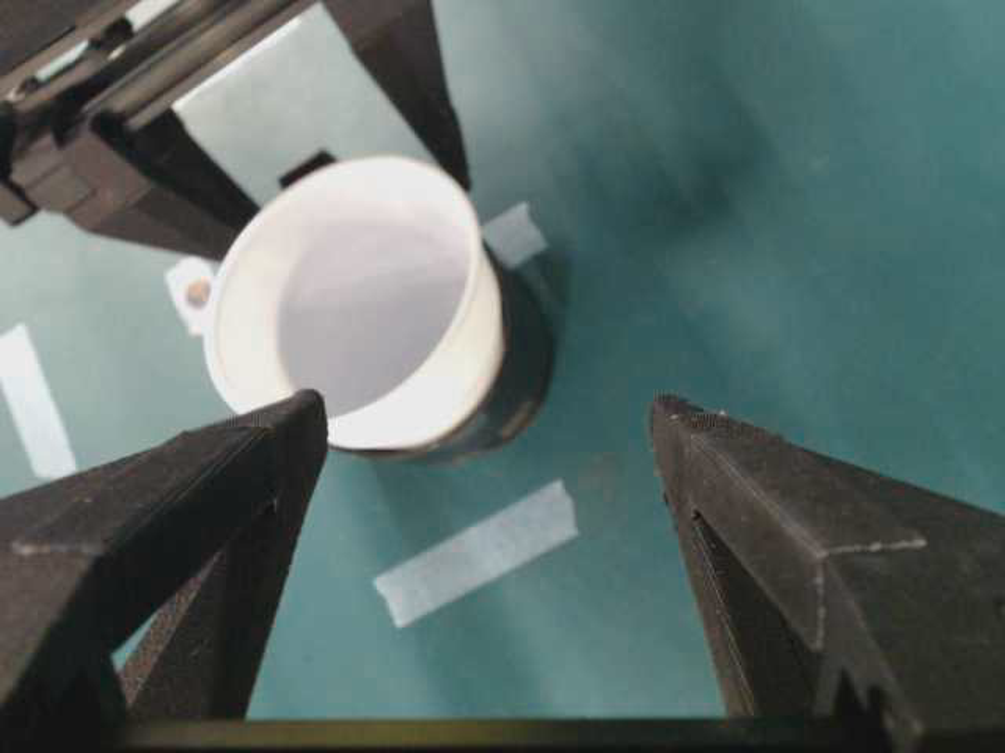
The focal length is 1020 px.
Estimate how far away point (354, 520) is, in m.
0.348
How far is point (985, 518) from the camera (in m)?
0.097
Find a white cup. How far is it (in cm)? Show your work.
Pixel: (357, 294)
Edge pixels: (209, 304), (501, 304)
Apparent size = 501 - 209 = 292 px
Real size ≈ 7.8 cm
Distance = focal length × real size / apparent size = 1020 × 7.8 / 292 = 27.2 cm
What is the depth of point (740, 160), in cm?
32.9
